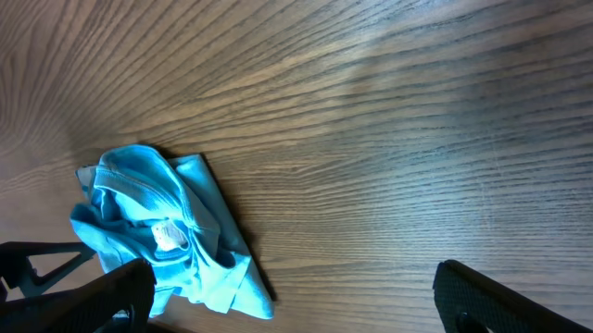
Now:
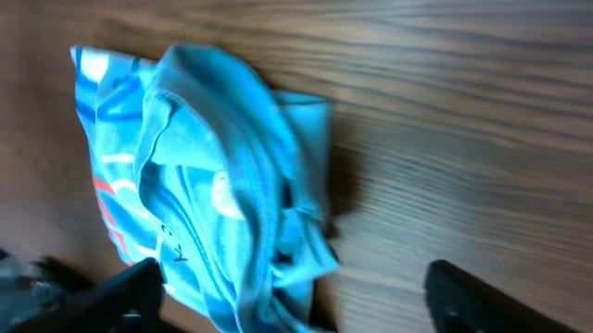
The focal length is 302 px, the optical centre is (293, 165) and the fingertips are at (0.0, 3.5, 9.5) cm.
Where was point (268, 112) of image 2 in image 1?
[168, 173]
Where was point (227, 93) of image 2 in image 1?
[144, 170]
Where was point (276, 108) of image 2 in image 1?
[170, 170]
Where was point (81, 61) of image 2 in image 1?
[78, 178]
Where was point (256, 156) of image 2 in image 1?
[166, 203]
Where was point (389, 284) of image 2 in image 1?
[306, 264]
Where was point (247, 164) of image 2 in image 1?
[162, 210]
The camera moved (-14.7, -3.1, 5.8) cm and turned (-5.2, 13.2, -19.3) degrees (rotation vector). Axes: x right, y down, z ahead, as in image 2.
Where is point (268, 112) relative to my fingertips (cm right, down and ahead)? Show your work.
Match in image 1: (168, 173)
Lens distortion: small
With the camera's turn undone = (168, 173) rotated by (5.2, -13.2, 19.3) degrees = (86, 84)
Parallax in x = 86 - 268 = -182 px
Pixels from centre = 86 - 293 = -207 px
Depth = (focal length * move right - pixels from centre * move ahead) / parallax = (302 * (-14.7) - (-207) * 5.8) / (-182) = (-4439.4 - (-1200.6)) / (-182) = -3238.8 / (-182) = 17.8 cm
Right of the camera = (x - centre x) * depth / focal length = (268 - 293) * 17.8 / 302 = -1.5 cm
Down from the camera = (y - centre y) * depth / focal length = (112 - 165) * 17.8 / 302 = -3.1 cm
Offset = (right, down, depth) - fingertips = (-1.5, -3.1, 17.8) - (0.0, 3.5, 9.5) = (-1.5, -6.6, 8.3) cm
Between the fingers? no
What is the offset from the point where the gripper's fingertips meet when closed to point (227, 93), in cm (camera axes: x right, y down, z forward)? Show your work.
Match in image 1: (144, 170)
Lens distortion: small
With the camera's turn undone = (144, 170) rotated by (5.2, -13.2, 19.3) degrees = (57, 70)
Parallax in x = 57 - 227 = -170 px
Pixels from centre = 57 - 293 = -236 px
Depth = (focal length * move right - pixels from centre * move ahead) / parallax = (302 * (-14.7) - (-236) * 5.8) / (-170) = (-4439.4 - (-1368.8)) / (-170) = -3070.6 / (-170) = 18.1 cm
Right of the camera = (x - centre x) * depth / focal length = (227 - 293) * 18.1 / 302 = -4.0 cm
Down from the camera = (y - centre y) * depth / focal length = (93 - 165) * 18.1 / 302 = -4.3 cm
Offset = (right, down, depth) - fingertips = (-4.0, -4.3, 18.1) - (0.0, 3.5, 9.5) = (-4.0, -7.8, 8.6) cm
Between the fingers? no
